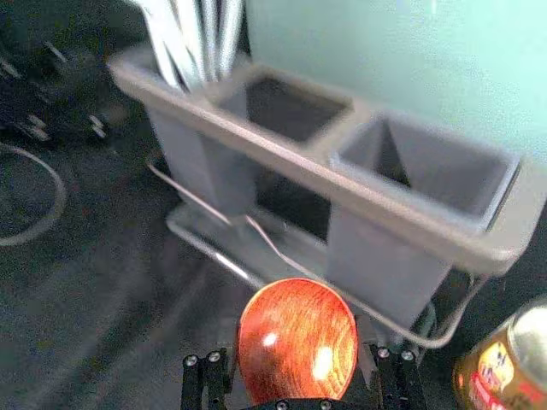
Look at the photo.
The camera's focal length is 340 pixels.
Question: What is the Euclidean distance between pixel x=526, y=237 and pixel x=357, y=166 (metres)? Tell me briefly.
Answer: The real-world distance between pixel x=526, y=237 and pixel x=357, y=166 is approximately 0.078m.

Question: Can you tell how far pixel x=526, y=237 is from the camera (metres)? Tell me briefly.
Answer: Relative to the camera, pixel x=526, y=237 sits at a depth of 0.113m.

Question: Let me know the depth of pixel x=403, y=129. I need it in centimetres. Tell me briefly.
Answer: The distance from the camera to pixel x=403, y=129 is 16.1cm.

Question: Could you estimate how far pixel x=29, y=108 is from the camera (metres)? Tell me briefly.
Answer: Along the camera's viewing axis, pixel x=29, y=108 is 0.276m out.

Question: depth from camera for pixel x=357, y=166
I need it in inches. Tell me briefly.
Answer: From the lens, pixel x=357, y=166 is about 6.7in away.

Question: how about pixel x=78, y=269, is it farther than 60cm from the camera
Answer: Nope

